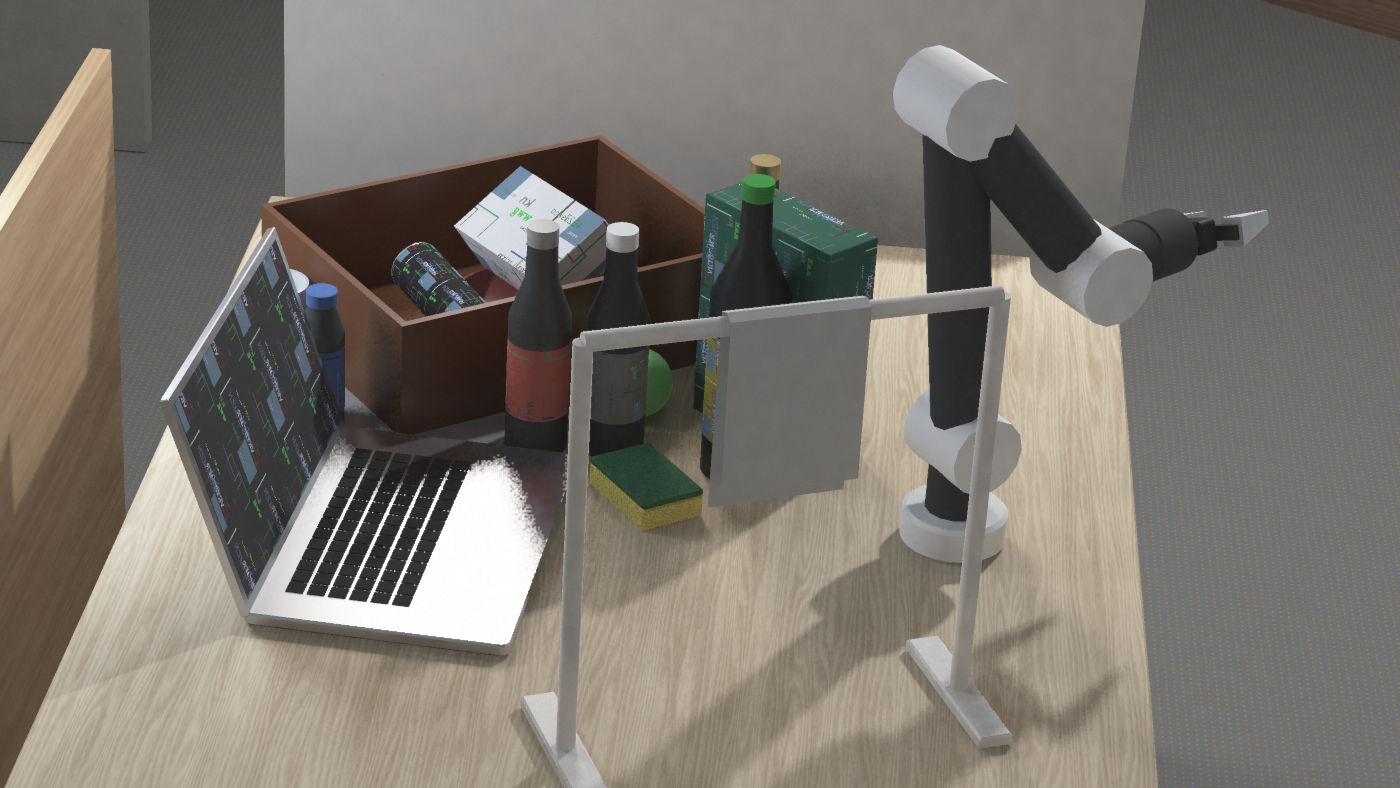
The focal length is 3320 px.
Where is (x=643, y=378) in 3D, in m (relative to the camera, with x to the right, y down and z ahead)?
(-0.053, -0.015, 3.147)

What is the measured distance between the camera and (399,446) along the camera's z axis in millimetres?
3147

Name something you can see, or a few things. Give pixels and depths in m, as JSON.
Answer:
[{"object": "sponge", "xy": [646, 486], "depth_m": 3.073}, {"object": "laptop", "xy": [349, 492], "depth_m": 3.064}]

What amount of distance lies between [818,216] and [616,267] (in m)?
0.200

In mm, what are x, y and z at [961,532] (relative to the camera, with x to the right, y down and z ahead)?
(238, 126, 3022)

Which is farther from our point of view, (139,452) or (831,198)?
(139,452)

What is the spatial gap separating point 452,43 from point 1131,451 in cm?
142.4

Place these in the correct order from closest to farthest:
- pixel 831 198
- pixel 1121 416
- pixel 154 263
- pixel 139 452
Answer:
1. pixel 1121 416
2. pixel 831 198
3. pixel 139 452
4. pixel 154 263

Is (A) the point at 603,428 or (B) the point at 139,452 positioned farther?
(B) the point at 139,452

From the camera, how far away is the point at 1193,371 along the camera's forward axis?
494.2 cm

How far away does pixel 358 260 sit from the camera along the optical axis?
343.4cm

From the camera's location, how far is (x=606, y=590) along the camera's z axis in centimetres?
296.5

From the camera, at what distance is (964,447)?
297.7 centimetres

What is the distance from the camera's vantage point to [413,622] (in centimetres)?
287.5

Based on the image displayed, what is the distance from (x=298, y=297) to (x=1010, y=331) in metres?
0.779

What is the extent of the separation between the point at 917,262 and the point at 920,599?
0.696 meters

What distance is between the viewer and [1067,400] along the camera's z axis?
3.332 metres

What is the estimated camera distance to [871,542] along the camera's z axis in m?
3.064
